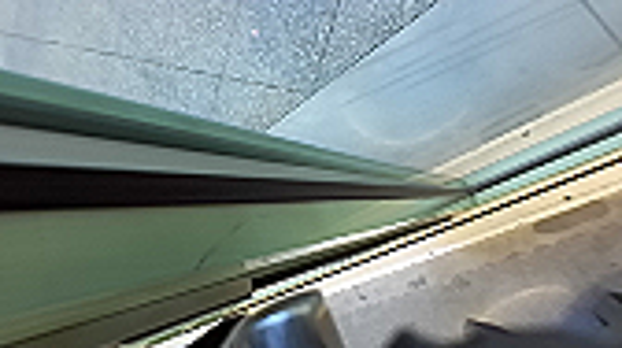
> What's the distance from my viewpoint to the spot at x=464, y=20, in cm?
95.4 cm
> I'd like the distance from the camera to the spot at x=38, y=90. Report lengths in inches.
5.1 in
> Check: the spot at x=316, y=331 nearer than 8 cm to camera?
no
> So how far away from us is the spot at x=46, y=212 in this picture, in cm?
11.6 cm
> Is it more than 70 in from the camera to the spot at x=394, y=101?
no
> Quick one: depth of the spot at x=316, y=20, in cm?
108.0 cm
